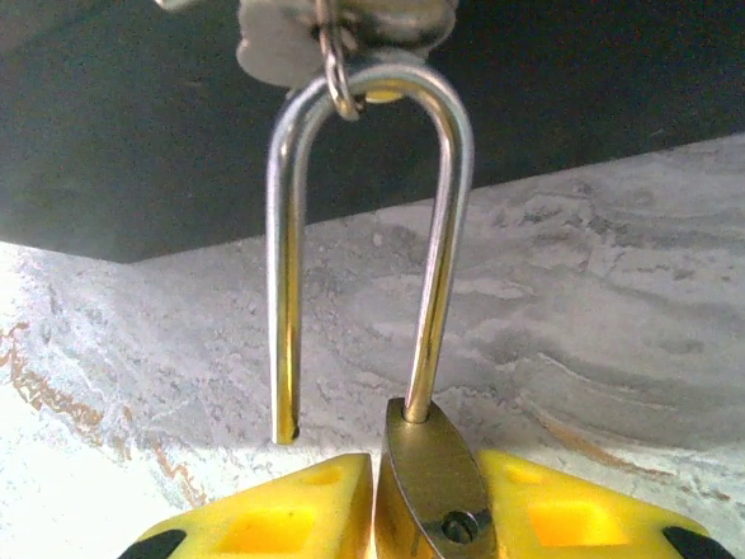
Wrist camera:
In the gripper frame, what is the left/right and up/down move toward the shackle (cm)?
=> 0.3 left; 7.0 up
How far left/right must the TCP travel to sit in line with the brass padlock (cm)?
=> 0.2 right
